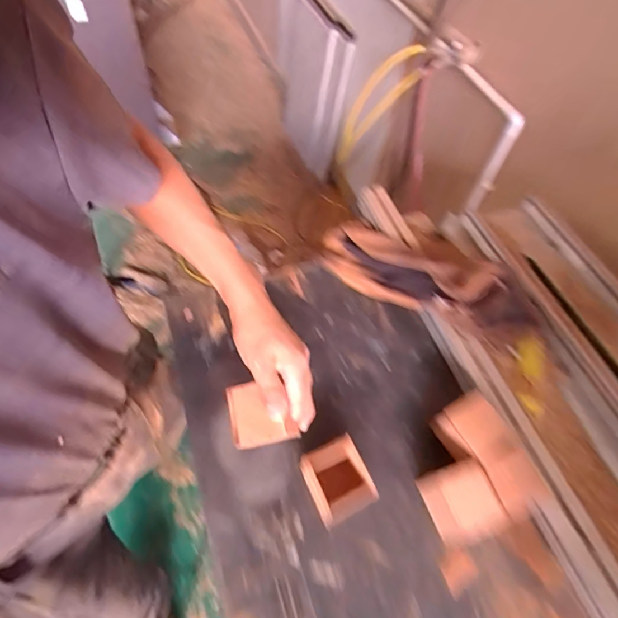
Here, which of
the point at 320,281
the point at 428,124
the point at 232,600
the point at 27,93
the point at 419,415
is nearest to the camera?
the point at 27,93

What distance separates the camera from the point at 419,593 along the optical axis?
1.487 ft

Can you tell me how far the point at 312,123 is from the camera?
6.127 ft

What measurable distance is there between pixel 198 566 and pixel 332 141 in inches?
64.89

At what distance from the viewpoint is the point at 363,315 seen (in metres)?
0.639

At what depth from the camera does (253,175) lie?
76.65 inches

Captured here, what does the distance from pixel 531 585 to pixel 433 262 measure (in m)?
0.418

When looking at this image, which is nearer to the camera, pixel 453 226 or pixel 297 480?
pixel 297 480

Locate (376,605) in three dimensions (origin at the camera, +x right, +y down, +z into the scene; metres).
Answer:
(0.073, 0.322, 0.445)

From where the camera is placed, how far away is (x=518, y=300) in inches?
22.89

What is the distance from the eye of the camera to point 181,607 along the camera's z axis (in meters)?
1.071

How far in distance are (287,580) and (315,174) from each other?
5.741ft

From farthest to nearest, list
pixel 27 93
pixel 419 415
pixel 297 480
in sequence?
pixel 419 415 → pixel 297 480 → pixel 27 93

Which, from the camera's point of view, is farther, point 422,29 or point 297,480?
point 422,29

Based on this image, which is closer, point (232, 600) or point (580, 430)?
point (232, 600)

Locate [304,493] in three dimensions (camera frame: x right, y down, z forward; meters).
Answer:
(-0.005, 0.226, 0.499)

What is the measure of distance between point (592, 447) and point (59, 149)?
66.7 centimetres

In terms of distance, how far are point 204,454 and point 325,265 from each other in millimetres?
348

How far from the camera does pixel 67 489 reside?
13.73 inches

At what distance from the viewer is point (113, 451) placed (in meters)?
0.443

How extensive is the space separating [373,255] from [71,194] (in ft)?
1.587

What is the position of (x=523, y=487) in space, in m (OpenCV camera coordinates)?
(0.255, 0.211, 0.482)

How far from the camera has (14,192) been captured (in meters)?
0.235
